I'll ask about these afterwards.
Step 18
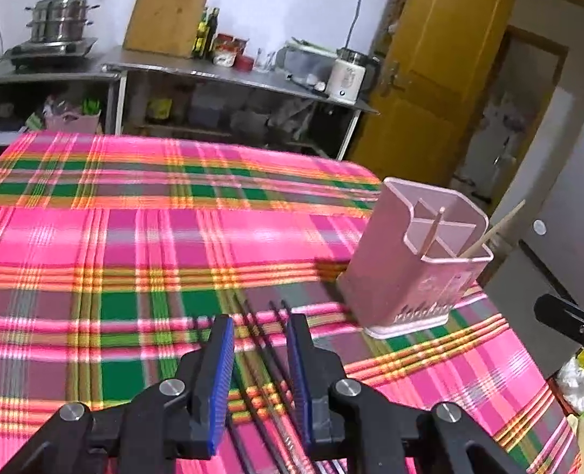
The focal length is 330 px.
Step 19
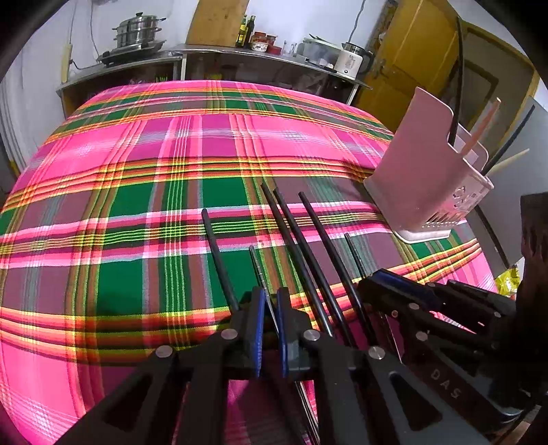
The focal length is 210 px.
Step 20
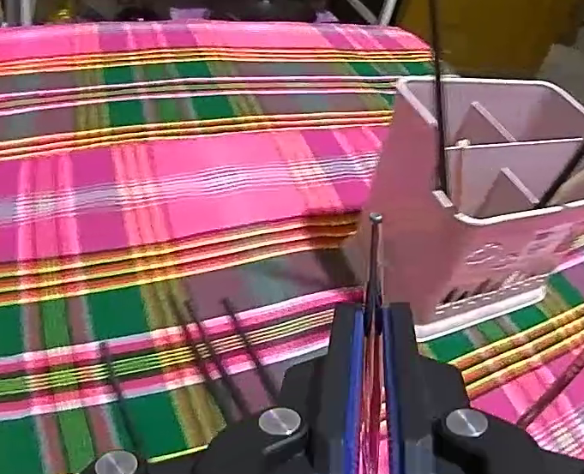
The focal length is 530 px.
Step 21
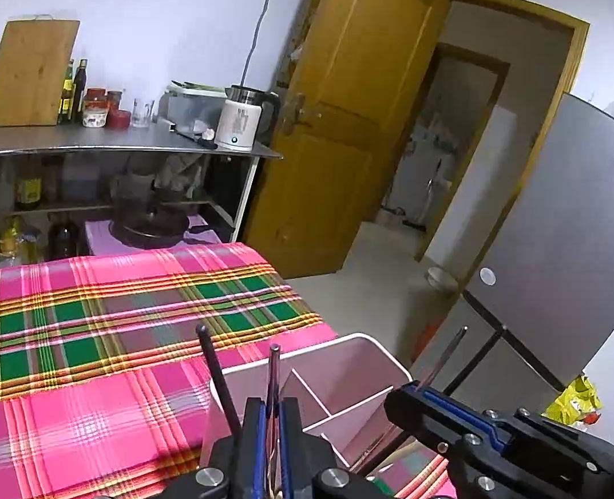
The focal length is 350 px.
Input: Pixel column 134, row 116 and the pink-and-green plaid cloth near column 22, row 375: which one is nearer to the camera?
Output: pink-and-green plaid cloth near column 22, row 375
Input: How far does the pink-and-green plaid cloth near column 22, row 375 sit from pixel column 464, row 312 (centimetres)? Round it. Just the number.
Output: 118
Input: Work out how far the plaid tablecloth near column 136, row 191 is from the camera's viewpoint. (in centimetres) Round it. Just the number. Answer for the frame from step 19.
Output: 15
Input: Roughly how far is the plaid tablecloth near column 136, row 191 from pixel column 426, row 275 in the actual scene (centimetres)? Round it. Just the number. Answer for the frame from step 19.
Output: 29
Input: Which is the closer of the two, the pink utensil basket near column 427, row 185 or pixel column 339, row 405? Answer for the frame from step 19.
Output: pixel column 339, row 405
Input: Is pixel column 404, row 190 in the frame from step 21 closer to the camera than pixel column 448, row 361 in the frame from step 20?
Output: No.
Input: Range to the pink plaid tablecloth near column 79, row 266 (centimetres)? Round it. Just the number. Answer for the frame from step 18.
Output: 28
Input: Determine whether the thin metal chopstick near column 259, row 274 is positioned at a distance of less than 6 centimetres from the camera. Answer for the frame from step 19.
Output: No.
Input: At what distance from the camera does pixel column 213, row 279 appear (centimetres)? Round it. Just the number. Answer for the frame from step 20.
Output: 35
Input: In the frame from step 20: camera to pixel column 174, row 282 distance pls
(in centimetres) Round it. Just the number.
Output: 34
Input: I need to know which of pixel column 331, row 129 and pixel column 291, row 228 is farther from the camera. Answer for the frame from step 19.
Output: pixel column 331, row 129
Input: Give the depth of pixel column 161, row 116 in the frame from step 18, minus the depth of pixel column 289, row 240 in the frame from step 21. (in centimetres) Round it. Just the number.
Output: -44
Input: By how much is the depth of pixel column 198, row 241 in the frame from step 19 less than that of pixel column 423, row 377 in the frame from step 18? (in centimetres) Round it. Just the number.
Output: 18
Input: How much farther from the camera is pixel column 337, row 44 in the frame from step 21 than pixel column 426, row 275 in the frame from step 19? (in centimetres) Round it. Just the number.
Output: 118
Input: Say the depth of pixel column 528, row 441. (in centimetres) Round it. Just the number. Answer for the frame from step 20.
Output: 7
